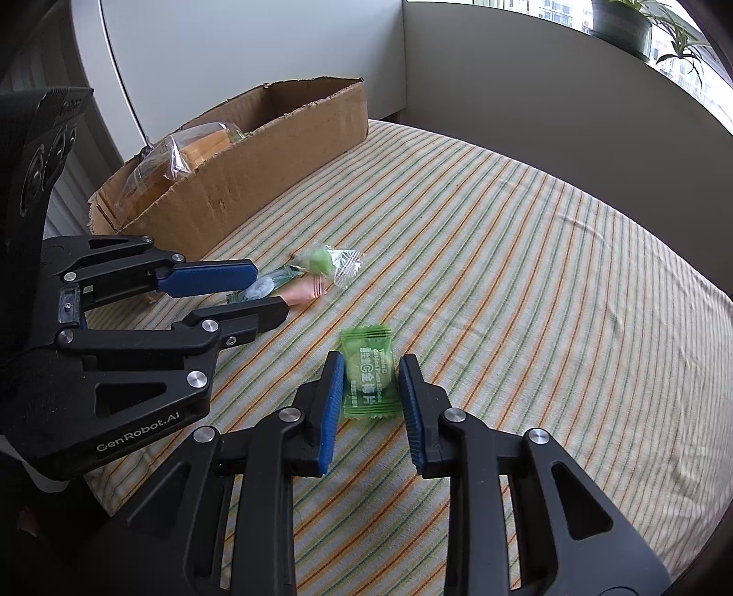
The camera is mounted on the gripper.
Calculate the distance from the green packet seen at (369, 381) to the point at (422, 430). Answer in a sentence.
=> The real-world distance between the green packet seen at (369, 381) and the point at (422, 430) is approximately 4.6cm.
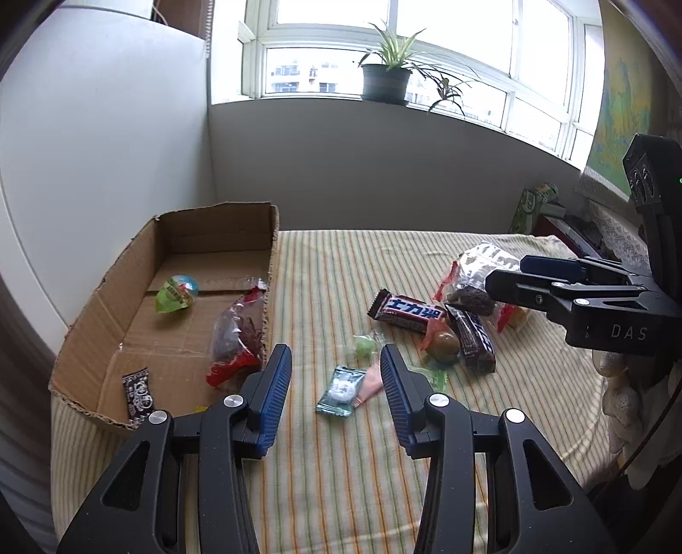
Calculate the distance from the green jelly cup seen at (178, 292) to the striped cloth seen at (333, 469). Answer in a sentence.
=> The real-world distance between the green jelly cup seen at (178, 292) and the striped cloth seen at (333, 469) is approximately 20.7cm.
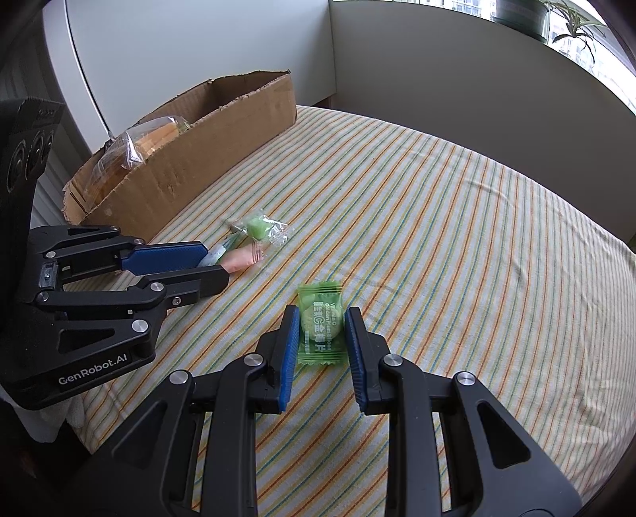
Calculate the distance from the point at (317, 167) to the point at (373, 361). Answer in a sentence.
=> The real-world distance between the point at (317, 167) and the point at (373, 361) is approximately 16.5cm.
